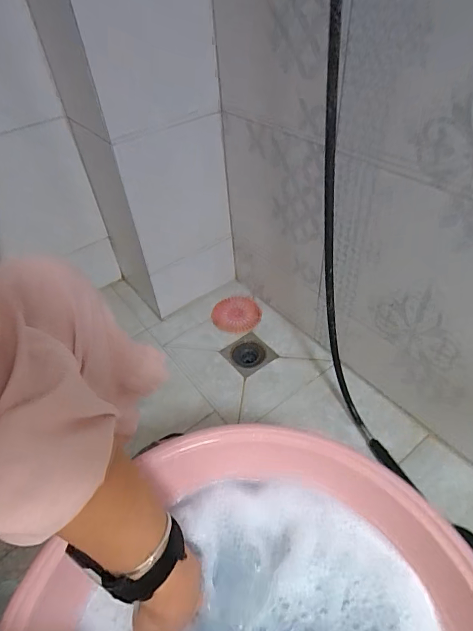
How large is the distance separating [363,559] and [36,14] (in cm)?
109.3

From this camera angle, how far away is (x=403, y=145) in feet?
1.71

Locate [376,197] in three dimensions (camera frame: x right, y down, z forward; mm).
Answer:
(220, -185, 603)

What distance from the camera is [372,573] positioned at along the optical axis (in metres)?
0.45

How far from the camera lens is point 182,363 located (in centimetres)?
90.5

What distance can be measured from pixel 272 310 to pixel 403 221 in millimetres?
494

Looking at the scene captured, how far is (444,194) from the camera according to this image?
0.51 meters

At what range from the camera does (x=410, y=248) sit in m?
0.60

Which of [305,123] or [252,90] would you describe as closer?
[305,123]

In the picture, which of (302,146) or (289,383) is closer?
(302,146)

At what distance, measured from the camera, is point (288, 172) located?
0.76m

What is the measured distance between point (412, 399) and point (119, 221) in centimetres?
83.1

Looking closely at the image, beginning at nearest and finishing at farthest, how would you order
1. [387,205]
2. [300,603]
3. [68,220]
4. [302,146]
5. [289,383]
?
[300,603] < [387,205] < [302,146] < [289,383] < [68,220]

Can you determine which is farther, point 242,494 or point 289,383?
point 289,383

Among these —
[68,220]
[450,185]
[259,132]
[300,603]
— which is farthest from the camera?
[68,220]

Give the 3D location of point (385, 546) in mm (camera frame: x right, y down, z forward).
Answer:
(179, 278, 463)

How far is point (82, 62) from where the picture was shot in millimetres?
770

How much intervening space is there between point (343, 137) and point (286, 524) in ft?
1.87

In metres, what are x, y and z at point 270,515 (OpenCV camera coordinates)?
(0.044, 0.257, 0.494)

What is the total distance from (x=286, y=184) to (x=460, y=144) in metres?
0.37

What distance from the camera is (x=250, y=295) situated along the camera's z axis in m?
1.07

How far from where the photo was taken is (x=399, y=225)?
0.60 meters

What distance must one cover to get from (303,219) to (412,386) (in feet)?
1.28
